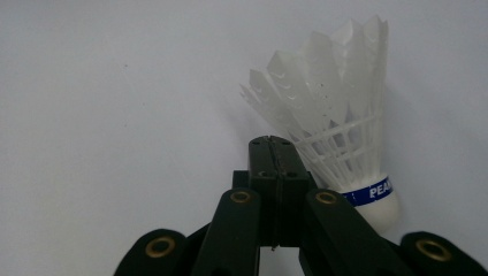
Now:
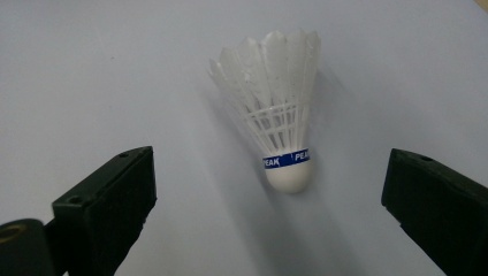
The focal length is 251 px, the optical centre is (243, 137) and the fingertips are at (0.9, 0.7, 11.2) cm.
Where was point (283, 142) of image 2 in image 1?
[362, 169]
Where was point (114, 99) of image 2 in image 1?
[129, 116]
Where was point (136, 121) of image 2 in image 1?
[158, 143]
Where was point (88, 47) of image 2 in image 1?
[95, 53]
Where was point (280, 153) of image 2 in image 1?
[356, 186]
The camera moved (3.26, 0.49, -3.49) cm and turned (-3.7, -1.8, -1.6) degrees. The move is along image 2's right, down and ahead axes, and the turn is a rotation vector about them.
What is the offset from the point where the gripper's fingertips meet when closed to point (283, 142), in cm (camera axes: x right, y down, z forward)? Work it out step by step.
In image 1: (362, 169)
Lens distortion: small
Without the rotation = (362, 169) rotated by (3.7, 1.8, 1.6) degrees = (370, 156)
Disparity in x = 370 - 283 = 87 px
Pixels from centre = 370 - 243 = 127 px
Depth = (focal length × move right - pixels from centre × move ahead) / disparity = (251 × 3.26 - 127 × (-3.49)) / 87 = (818.26 - (-443.23)) / 87 = 1261.49 / 87 = 14.5 cm
Right of the camera = (x - centre x) × depth / focal length = (283 - 243) × 14.5 / 251 = 2.3 cm
Down from the camera = (y - centre y) × depth / focal length = (142 - 137) × 14.5 / 251 = 0.3 cm
From the fingertips = (right, down, depth) - fingertips = (2.3, 0.3, 14.5) - (0.9, 0.7, 11.2) = (1.4, -0.4, 3.3) cm
If I closed now, would that point be between the fingertips? no
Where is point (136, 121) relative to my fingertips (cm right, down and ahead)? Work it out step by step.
In image 1: (158, 143)
Lens distortion: small
Without the rotation = (158, 143) rotated by (3.7, 1.8, 1.6) degrees = (167, 125)
Disparity in x = 167 - 136 = 31 px
Pixels from centre = 167 - 243 = -76 px
Depth = (focal length × move right - pixels from centre × move ahead) / disparity = (251 × 3.26 - (-76) × (-3.49)) / 31 = (818.26 - 265.24) / 31 = 553.02 / 31 = 17.8 cm
Right of the camera = (x - centre x) × depth / focal length = (136 - 243) × 17.8 / 251 = -7.6 cm
Down from the camera = (y - centre y) × depth / focal length = (121 - 137) × 17.8 / 251 = -1.1 cm
From the fingertips = (right, down, depth) - fingertips = (-7.6, -1.1, 17.8) - (0.9, 0.7, 11.2) = (-8.5, -1.8, 6.6) cm
If I closed now, would that point be between the fingertips? no
